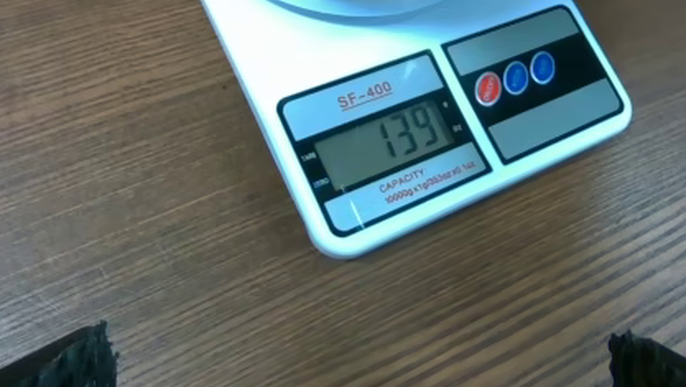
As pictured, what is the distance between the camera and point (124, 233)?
0.195 metres

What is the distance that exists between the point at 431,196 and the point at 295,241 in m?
0.053

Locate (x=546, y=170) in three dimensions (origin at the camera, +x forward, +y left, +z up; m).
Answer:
(0.226, -0.088, 0.010)

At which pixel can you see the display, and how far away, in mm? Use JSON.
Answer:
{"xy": [382, 140], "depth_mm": 199}

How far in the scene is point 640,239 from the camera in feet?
0.721

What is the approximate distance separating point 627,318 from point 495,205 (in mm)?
68

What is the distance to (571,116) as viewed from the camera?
216 millimetres

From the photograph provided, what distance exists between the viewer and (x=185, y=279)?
19.2cm

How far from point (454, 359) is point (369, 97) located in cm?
10.1

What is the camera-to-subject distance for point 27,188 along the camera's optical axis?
0.196 m

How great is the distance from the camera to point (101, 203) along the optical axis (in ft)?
0.648

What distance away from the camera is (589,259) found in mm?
214

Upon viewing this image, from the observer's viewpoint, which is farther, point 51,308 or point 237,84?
point 237,84

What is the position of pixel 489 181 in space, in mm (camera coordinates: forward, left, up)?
(202, -56, 4)

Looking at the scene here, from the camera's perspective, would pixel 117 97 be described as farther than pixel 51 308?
Yes

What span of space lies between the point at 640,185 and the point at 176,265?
0.196 m

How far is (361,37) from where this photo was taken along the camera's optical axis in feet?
0.683

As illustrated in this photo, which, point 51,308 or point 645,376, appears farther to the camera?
point 51,308
